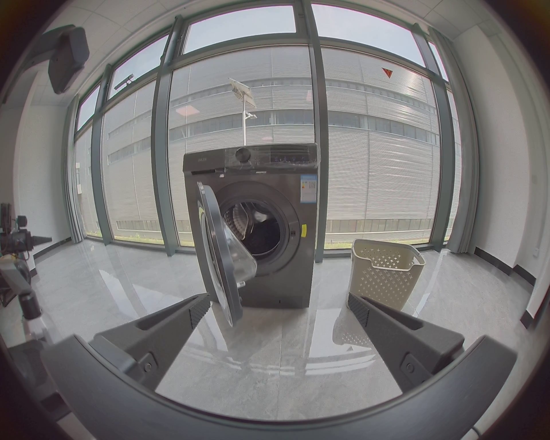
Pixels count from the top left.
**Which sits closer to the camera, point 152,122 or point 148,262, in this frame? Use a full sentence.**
Of point 152,122 and point 148,262, the camera is closer to point 152,122.

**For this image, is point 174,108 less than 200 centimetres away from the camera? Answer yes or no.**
Yes.

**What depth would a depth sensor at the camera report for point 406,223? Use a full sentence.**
The distance between the lens and point 406,223 is 119.6 centimetres.

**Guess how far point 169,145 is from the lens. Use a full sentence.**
In this image, the depth of point 169,145 is roughly 117.2 centimetres.

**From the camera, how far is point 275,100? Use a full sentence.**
In camera coordinates, point 275,100 has a depth of 102.3 centimetres.

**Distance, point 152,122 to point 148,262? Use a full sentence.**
As the crow flies, point 152,122 to point 148,262 is 134.3 centimetres.

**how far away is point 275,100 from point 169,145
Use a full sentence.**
Point 275,100 lies at a distance from point 169,145 of about 107.5 centimetres.

